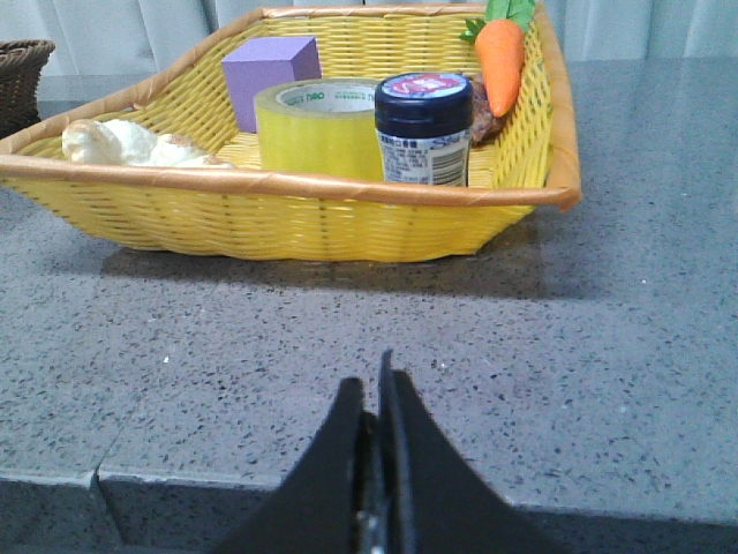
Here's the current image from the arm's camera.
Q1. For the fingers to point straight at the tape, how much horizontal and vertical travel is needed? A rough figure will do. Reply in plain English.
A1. In the plane normal to the approach direction, the tool must move to align with the tape by 33 millimeters to the left and 28 millimeters up.

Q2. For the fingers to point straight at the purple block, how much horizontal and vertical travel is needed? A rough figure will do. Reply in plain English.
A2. In the plane normal to the approach direction, the tool must move to align with the purple block by 79 millimeters to the left and 52 millimeters up.

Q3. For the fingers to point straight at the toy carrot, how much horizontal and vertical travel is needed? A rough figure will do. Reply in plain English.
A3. In the plane normal to the approach direction, the tool must move to align with the toy carrot by 97 millimeters to the right and 64 millimeters up.

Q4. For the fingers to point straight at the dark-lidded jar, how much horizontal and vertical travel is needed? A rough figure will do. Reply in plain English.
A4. In the plane normal to the approach direction, the tool must move to align with the dark-lidded jar by 23 millimeters to the right and 37 millimeters up.

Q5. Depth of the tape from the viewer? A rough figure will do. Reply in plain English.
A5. The scene depth at the tape is 329 millimeters.

